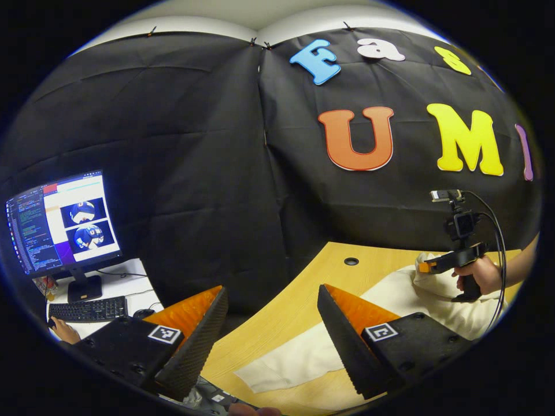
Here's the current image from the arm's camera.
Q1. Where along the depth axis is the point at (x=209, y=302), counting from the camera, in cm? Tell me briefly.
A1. Seen from the camera, the point at (x=209, y=302) lies at a depth of 10.6 centimetres.

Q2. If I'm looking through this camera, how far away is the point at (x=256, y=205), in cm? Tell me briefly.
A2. The z-distance from the camera to the point at (x=256, y=205) is 77.6 centimetres.

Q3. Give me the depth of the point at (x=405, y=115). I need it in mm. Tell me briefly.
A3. The distance between the lens and the point at (x=405, y=115) is 483 millimetres.

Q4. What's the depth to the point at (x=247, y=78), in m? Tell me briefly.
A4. The z-distance from the camera to the point at (x=247, y=78) is 0.643 metres.

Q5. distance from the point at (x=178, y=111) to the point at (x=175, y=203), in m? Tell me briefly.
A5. The point at (x=178, y=111) and the point at (x=175, y=203) sit about 0.401 metres from each other.

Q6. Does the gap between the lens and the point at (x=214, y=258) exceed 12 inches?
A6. yes

